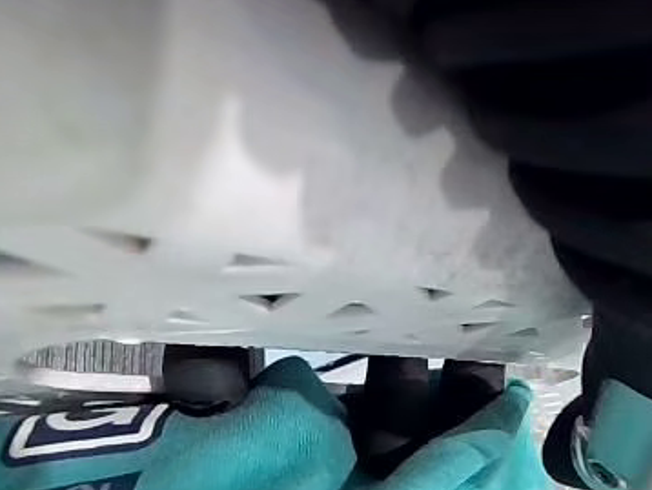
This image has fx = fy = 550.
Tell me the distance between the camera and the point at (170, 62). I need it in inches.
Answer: 2.2
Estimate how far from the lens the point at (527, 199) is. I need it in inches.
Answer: 2.7
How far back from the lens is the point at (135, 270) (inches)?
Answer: 2.7
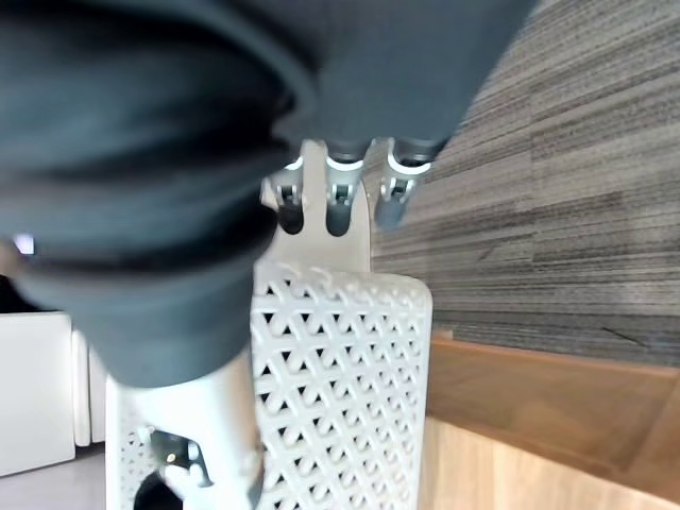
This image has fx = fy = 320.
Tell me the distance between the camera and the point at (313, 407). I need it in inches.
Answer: 7.4
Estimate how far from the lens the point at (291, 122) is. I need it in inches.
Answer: 2.4
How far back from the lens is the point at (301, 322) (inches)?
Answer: 7.2
